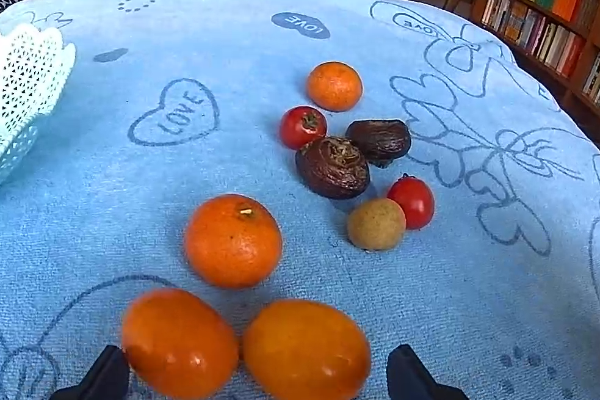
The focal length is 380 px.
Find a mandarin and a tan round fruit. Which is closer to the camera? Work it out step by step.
Mandarin: at (175, 340), depth ~ 11.1 cm
Tan round fruit: at (375, 227), depth ~ 16.6 cm
Compare the depths: 11.1 < 16.6
Closer: mandarin
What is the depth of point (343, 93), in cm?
24.4
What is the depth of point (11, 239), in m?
0.164
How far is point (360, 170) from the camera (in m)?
0.193
